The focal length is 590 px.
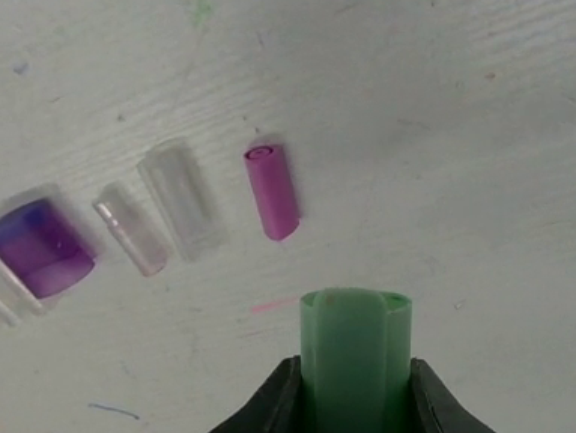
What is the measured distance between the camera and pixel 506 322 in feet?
0.738

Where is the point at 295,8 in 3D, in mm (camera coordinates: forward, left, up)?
(173, -2, 59)

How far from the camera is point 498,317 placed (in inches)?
8.84

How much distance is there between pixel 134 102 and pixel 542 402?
0.206 meters

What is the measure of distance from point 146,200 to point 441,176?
0.104 metres

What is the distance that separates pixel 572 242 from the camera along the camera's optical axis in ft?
0.657

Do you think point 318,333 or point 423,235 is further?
point 423,235

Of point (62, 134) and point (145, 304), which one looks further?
point (145, 304)

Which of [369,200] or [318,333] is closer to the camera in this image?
[318,333]

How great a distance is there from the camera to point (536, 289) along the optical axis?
0.214 m

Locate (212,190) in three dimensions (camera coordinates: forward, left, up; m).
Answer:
(0.211, 0.026, 0.009)

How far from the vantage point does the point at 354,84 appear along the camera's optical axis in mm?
182

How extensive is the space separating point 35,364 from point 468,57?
229 mm

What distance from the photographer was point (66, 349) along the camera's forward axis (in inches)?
10.63

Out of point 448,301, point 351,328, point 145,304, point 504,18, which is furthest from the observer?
point 145,304

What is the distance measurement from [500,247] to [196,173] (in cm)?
11.0

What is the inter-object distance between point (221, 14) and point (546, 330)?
0.547ft

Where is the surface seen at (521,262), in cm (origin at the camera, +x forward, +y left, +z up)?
(20.8, -8.5, -1.7)

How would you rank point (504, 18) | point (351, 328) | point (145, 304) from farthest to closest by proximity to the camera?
point (145, 304), point (504, 18), point (351, 328)

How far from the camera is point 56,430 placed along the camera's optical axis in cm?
30.7

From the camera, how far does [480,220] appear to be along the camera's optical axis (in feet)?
0.661

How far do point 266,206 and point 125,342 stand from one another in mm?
103

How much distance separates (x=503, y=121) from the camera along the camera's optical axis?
0.180 meters
